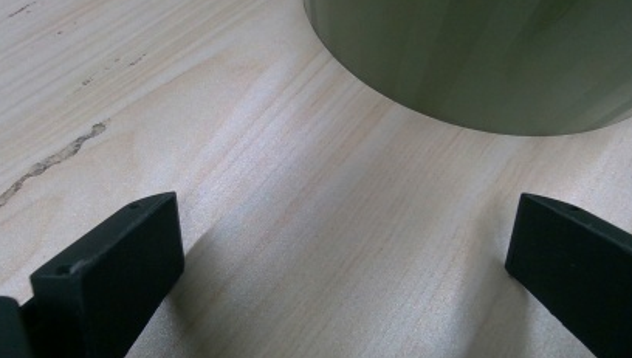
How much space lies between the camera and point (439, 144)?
0.379 ft

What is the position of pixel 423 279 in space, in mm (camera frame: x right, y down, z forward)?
(31, 29, 95)

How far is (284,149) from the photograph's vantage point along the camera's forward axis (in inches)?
4.49

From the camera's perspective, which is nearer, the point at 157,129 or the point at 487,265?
the point at 487,265

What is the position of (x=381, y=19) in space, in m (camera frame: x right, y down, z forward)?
(0.020, -0.047, 0.100)

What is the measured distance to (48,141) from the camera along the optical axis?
0.376 feet

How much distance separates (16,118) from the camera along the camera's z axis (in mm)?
119

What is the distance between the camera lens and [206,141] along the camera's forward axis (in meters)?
0.115

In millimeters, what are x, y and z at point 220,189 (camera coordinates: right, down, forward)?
(-30, 3, 107)

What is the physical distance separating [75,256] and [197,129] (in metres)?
0.069

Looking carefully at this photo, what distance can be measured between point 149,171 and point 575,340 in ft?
0.437

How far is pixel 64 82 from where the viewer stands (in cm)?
12.7

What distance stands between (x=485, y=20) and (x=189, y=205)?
0.096m

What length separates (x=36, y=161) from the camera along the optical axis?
11.1 centimetres

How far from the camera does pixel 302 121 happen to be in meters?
0.119

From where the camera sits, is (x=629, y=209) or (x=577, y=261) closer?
(x=577, y=261)

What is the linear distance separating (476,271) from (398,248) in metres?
0.023

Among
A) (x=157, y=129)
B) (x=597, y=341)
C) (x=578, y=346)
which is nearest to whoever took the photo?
(x=597, y=341)

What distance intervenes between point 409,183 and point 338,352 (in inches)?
2.15

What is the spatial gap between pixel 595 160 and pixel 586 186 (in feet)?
0.040

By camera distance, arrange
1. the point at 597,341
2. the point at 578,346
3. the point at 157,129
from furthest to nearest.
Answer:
the point at 157,129 → the point at 578,346 → the point at 597,341

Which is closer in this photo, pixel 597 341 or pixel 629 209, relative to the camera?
pixel 597 341

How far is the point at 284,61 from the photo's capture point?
0.133 metres
